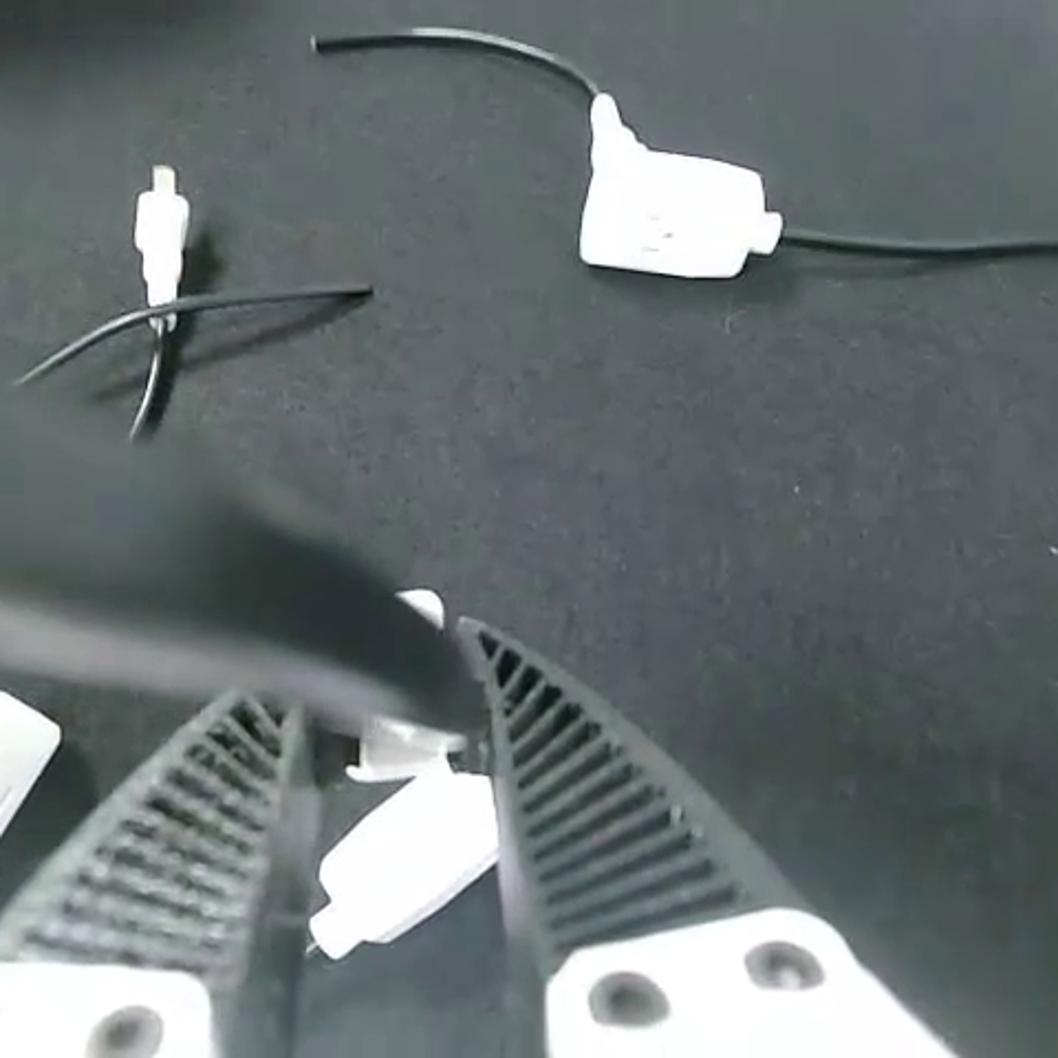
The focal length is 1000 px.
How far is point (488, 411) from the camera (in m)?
0.282
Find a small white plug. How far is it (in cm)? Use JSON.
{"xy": [426, 843], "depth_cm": 19.9}
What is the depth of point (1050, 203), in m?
0.307
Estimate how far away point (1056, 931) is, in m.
0.212
